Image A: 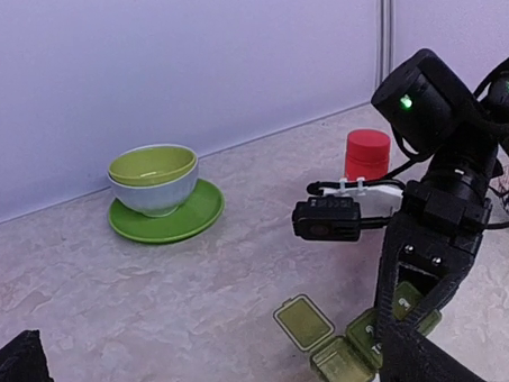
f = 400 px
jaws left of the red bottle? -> yep
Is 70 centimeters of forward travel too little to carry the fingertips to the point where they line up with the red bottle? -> nope
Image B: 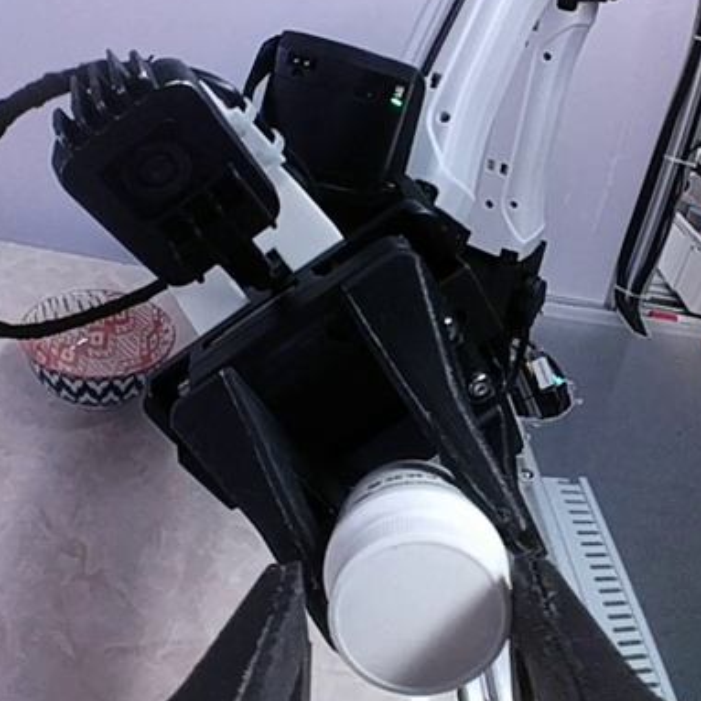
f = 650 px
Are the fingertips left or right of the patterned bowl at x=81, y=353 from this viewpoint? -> right
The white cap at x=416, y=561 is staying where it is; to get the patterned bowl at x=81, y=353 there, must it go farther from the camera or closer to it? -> closer
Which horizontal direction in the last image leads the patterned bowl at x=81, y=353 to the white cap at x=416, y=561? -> right
